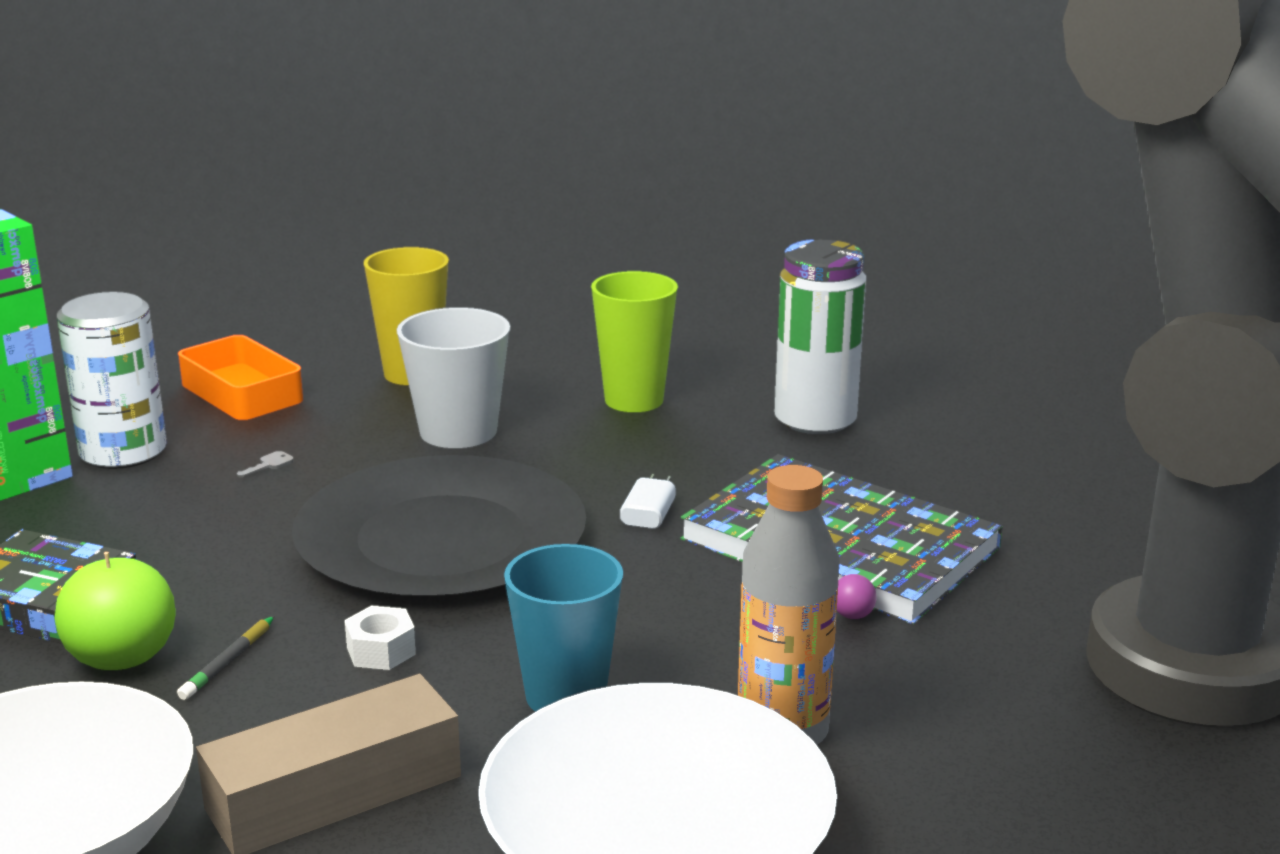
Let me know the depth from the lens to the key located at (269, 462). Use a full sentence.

Seen from the camera, the key located at (269, 462) lies at a depth of 1.25 m.

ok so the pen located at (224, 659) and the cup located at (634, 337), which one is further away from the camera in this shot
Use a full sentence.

Between the pen located at (224, 659) and the cup located at (634, 337), the one lying at greater depth is the cup.

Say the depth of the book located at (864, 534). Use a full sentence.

From the look of it, the book located at (864, 534) is 1.12 m from the camera.

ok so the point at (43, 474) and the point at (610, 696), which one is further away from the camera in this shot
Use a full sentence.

Of the two, the point at (43, 474) and the point at (610, 696), the farther is the point at (43, 474).

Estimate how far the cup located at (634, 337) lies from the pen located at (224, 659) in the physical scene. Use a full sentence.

From the pen located at (224, 659) to the cup located at (634, 337) it is 0.45 m.

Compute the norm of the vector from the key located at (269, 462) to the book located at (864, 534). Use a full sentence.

The distance from the key located at (269, 462) to the book located at (864, 534) is 0.46 m.

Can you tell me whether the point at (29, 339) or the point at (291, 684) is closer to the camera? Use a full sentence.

Weighing the point at (29, 339) against the point at (291, 684) for camera distance, the nearer is the point at (291, 684).

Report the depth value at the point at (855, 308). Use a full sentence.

From the lens, the point at (855, 308) is about 1.27 m away.

